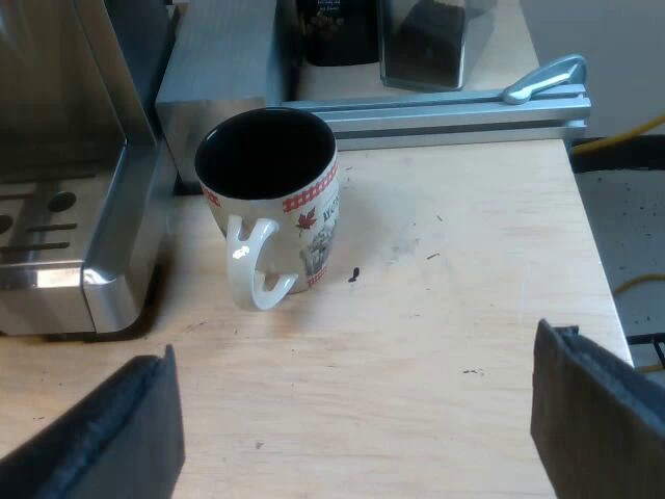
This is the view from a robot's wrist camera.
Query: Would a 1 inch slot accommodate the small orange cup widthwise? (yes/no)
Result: Not in frame.
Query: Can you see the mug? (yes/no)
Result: Yes.
